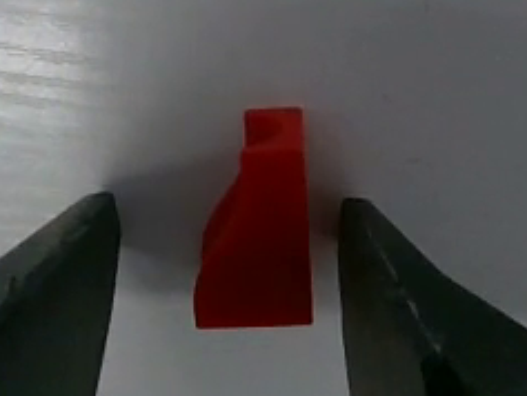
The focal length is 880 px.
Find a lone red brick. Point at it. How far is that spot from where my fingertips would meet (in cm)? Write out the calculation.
Where the fingertips would meet: at (224, 217), depth ≈ 14.9 cm
Lone red brick: at (259, 221), depth ≈ 13.7 cm
Forward = object depth - fingertip depth = 13.7 - 14.9 = -1.2 cm
Right of the fingertips ≈ 0.6 cm
Down from the fingertips ≈ -0.1 cm
Total distance = √(forward² + right² + down²) = √((-1.2)² + 0.6² + (-0.1)²) = 1.3 cm
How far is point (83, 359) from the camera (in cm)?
12.7
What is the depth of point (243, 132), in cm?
14.2
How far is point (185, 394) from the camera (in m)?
0.164
